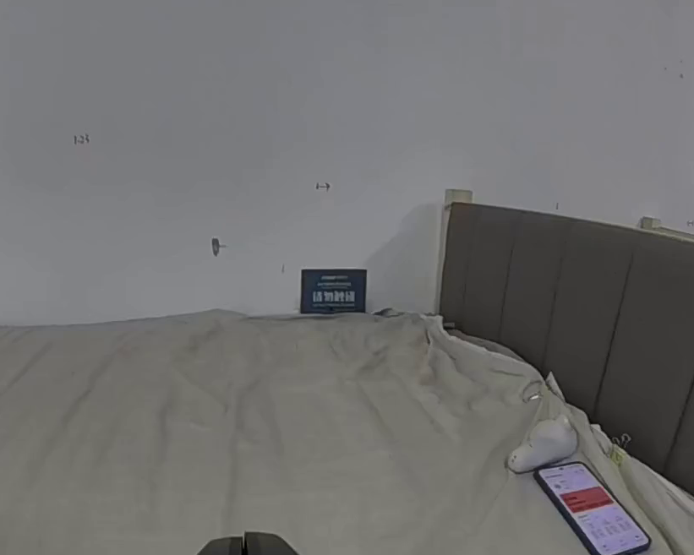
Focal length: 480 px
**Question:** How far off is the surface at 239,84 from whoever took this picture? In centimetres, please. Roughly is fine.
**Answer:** 112 centimetres

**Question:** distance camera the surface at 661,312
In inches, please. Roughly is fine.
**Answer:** 22 inches

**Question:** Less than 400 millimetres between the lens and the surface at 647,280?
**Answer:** no

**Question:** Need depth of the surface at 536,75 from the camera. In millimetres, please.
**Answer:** 1318 millimetres

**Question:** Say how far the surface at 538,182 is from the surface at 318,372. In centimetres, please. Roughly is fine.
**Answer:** 95 centimetres

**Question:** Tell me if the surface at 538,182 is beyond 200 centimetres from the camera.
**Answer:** no

